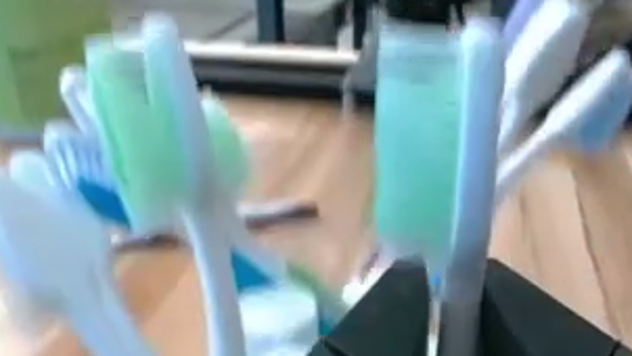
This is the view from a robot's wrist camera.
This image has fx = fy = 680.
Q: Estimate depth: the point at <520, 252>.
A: Somewhere near 38.8 cm.
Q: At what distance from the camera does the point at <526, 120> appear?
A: Roughly 19.6 cm from the viewpoint.
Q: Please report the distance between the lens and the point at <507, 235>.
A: Maybe 40.6 cm.
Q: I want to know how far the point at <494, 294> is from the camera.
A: 8.9 cm or so.
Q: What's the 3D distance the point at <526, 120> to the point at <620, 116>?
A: I'd say 3.1 cm.
